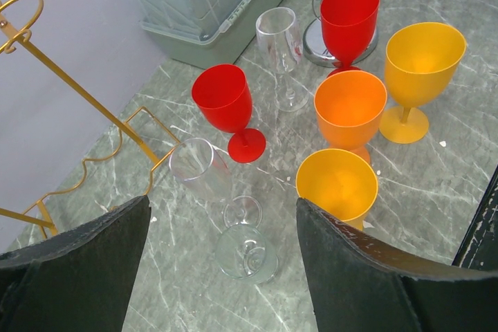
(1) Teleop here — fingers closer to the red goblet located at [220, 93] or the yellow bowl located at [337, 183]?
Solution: yellow bowl
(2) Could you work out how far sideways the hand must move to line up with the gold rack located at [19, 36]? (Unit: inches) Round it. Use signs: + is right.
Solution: -9
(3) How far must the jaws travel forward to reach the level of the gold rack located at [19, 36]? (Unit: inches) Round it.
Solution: 9
